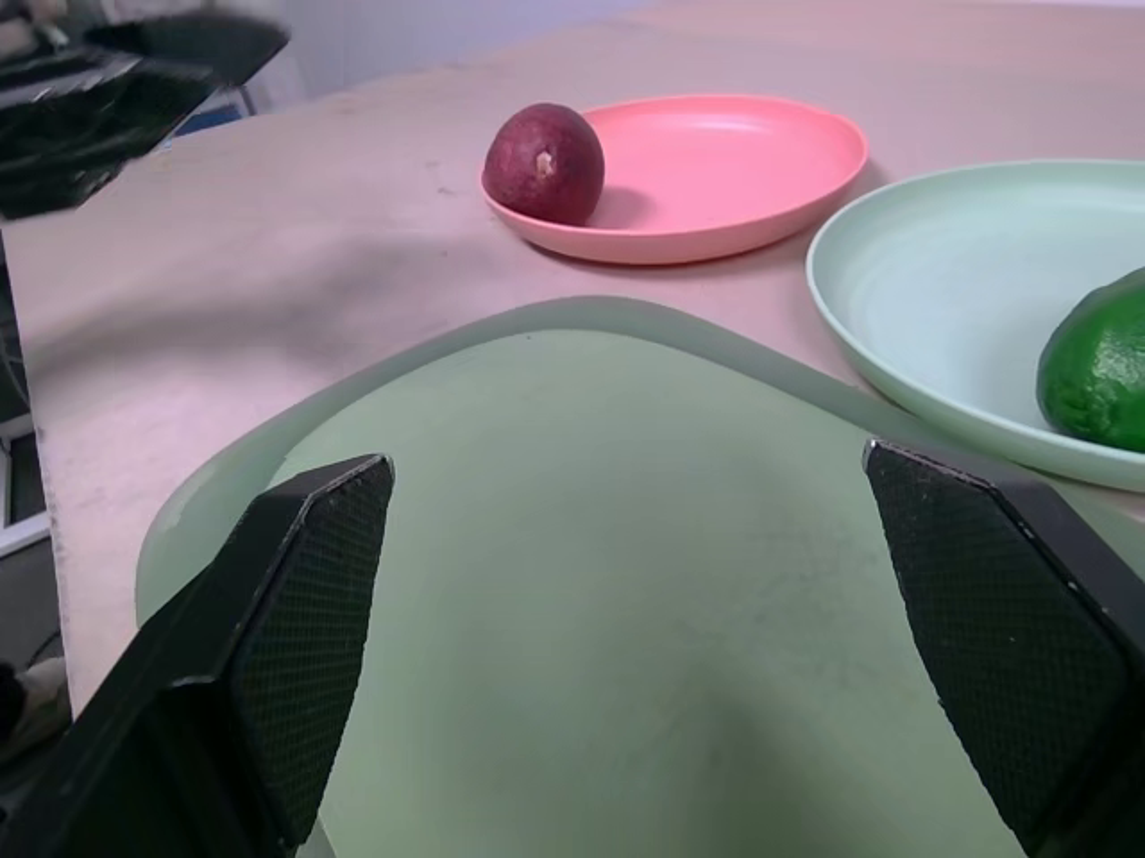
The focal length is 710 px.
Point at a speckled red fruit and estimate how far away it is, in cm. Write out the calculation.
Position in the image: (542, 174)
Edges: (491, 147), (603, 175)
Apparent span = sqrt((603 - 491)**2 + (175 - 147)**2) = 115 px
Physical span ~ 5.6 cm
Distance = focal length * physical span / apparent span = 710 * 5.6 / 115 = 34.6 cm
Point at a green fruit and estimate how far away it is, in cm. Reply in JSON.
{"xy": [1092, 367], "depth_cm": 17.8}
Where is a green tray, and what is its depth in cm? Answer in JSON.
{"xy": [641, 651], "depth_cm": 16.7}
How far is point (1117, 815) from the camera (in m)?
0.06
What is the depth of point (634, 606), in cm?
17.7
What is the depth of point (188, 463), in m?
0.25
